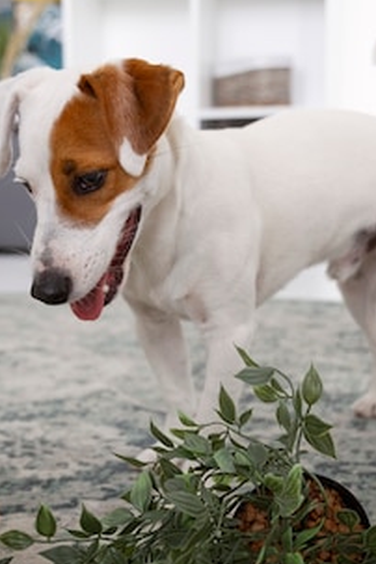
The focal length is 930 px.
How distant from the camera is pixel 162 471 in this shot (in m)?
0.95

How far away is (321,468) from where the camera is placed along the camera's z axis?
4.64 ft

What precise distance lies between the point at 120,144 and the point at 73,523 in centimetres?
49

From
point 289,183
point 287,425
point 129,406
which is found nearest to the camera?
point 287,425

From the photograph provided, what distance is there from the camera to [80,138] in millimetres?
1090

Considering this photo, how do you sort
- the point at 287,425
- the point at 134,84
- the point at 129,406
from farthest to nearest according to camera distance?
1. the point at 129,406
2. the point at 134,84
3. the point at 287,425

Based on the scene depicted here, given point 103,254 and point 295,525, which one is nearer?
point 295,525

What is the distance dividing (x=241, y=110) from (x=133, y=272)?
9.49ft

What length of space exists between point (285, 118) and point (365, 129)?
0.42ft

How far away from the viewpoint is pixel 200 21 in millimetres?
4115

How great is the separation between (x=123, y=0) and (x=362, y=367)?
9.92ft

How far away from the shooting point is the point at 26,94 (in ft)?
3.84

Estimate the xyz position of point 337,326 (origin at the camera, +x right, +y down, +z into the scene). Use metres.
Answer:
(0.40, 0.12, 2.52)

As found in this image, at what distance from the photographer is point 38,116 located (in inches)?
43.4

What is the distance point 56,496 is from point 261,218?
495mm

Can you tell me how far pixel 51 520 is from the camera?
3.14ft

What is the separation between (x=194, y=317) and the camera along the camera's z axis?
4.36 ft

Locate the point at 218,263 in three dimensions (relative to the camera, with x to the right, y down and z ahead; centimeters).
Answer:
(4, -3, 128)

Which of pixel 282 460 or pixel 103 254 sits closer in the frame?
pixel 282 460

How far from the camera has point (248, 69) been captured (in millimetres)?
4155

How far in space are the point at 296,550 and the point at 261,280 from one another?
60 cm

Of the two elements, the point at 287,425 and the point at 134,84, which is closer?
the point at 287,425

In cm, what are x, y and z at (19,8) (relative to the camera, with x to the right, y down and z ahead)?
(-80, -130, 445)
